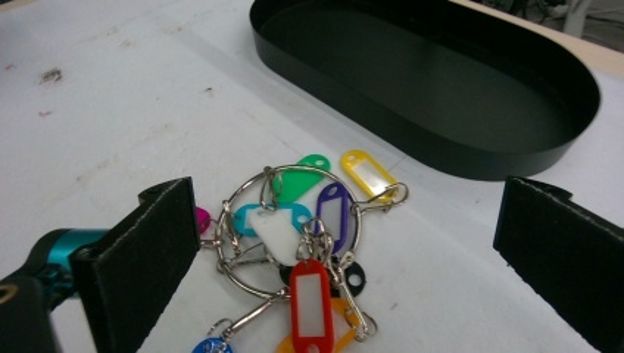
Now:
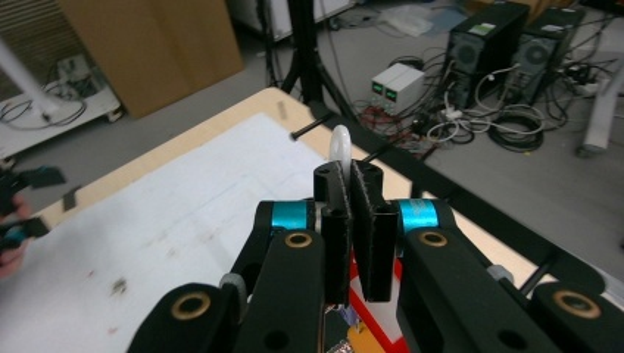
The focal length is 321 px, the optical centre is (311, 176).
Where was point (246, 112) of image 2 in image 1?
out of view
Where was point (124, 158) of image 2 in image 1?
hidden
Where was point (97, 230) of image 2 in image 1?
[15, 30]
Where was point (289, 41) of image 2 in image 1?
out of view
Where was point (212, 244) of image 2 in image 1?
[182, 34]
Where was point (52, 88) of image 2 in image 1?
out of view
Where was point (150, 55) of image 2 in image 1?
out of view
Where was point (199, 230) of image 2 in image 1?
[162, 24]
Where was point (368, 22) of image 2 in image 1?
out of view
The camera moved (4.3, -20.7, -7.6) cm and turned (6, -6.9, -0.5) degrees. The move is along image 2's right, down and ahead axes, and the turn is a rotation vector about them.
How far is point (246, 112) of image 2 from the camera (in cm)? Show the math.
Same point in image 1: out of view, so can't triangulate
Estimated depth ≈ 67.1 cm
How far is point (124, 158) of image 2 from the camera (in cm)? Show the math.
Same point in image 1: hidden, so can't triangulate
Estimated depth ≈ 163.9 cm
